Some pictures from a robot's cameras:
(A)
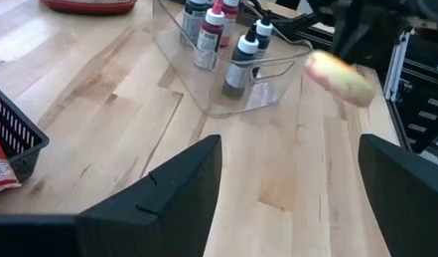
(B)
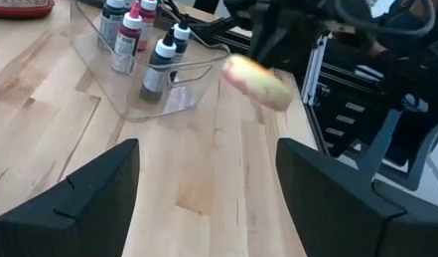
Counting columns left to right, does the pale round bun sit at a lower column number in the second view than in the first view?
yes
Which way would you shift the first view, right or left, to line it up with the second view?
left
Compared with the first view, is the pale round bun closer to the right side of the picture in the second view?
no
